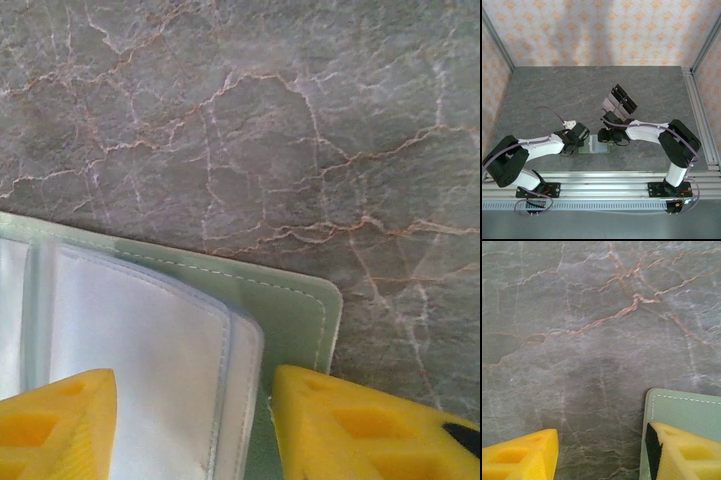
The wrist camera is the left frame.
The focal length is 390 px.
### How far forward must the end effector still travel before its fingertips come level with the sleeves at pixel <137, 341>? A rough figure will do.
2 cm.

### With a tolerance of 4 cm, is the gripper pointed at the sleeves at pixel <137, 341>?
Yes.

